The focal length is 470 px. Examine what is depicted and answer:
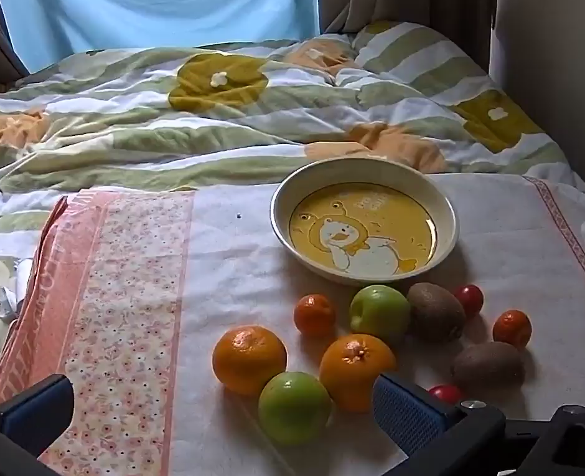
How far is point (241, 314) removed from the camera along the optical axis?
1.404 feet

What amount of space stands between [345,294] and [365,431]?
5.56 inches

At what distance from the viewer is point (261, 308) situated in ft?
1.42

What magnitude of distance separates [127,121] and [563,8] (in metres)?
1.22

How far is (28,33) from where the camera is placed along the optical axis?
1.45 metres

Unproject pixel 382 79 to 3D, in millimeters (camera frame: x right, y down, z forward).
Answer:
(230, -390, 1092)

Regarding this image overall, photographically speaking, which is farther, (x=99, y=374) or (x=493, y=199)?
(x=493, y=199)

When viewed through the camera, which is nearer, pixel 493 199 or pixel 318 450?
pixel 318 450

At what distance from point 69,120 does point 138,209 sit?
2.289 ft

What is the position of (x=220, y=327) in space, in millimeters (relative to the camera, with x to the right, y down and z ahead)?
(-65, 82, 418)

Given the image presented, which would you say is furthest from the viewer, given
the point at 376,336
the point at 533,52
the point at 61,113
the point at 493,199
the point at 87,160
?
the point at 533,52

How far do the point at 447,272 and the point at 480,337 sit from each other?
0.270 ft

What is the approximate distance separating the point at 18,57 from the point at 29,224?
0.99 metres

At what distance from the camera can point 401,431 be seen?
4.65 inches

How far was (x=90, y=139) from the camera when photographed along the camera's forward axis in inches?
39.94

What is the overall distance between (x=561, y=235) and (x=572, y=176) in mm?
412

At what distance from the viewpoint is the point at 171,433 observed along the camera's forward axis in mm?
339

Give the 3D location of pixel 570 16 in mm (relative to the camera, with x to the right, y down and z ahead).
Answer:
(776, -604, 993)

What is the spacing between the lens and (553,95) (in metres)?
1.17

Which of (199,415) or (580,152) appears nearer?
(199,415)

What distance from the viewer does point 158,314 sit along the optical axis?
42.8 cm

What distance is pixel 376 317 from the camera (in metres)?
0.37

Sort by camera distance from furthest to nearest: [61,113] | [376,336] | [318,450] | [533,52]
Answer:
[533,52] > [61,113] > [376,336] > [318,450]
